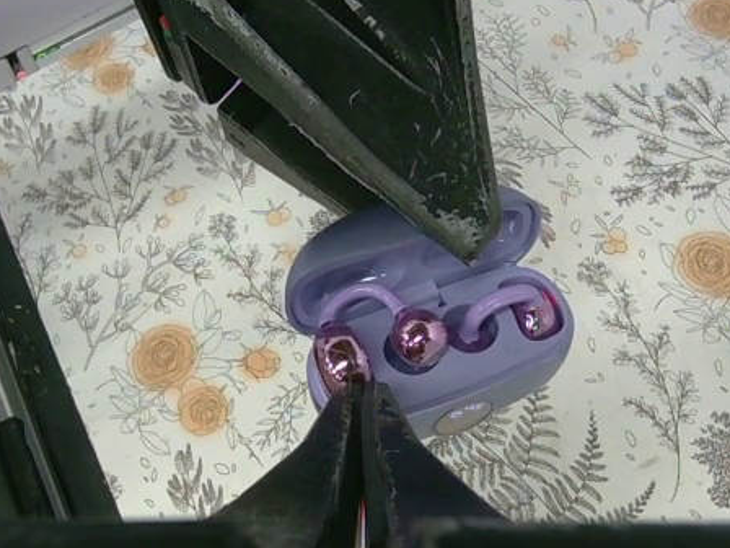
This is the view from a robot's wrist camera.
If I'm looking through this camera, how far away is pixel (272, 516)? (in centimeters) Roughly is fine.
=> About 8 cm from the camera.
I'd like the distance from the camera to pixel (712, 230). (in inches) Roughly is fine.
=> Maybe 15 in.
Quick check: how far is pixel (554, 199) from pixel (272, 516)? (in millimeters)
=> Roughly 357 mm in a straight line.
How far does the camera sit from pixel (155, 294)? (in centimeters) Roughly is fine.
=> It's about 41 cm away.
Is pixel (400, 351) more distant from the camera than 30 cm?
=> No.
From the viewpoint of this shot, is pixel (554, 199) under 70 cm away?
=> Yes.
